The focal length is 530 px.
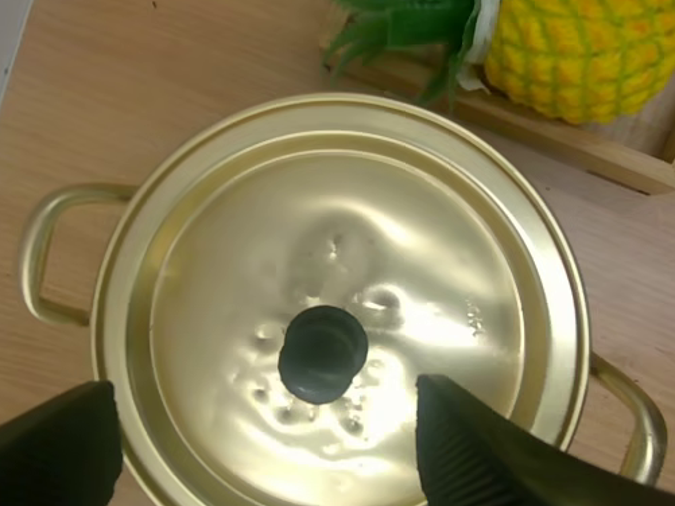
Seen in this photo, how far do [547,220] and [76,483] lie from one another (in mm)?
150

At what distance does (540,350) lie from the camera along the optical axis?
17.4 cm

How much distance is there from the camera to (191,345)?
0.615 feet

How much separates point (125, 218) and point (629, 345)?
0.732ft

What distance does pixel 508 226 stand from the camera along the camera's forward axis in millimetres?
175

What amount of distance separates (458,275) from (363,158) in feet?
0.168

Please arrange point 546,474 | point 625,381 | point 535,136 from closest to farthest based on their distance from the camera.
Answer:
point 546,474 < point 625,381 < point 535,136

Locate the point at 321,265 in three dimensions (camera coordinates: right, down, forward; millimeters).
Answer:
(-6, 4, 179)

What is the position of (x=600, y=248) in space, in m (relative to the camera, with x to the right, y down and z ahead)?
(0.120, -0.002, 0.240)

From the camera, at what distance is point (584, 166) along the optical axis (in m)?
0.232

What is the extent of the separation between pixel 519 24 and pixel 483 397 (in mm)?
127

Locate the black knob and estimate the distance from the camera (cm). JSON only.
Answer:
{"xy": [324, 354], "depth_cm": 15.3}

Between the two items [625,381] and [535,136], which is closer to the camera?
[625,381]

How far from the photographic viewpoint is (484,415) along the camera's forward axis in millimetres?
92

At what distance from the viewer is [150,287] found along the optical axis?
0.613 feet

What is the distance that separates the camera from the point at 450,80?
209 millimetres

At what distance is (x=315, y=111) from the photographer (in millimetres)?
176

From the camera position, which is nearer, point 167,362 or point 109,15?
point 167,362
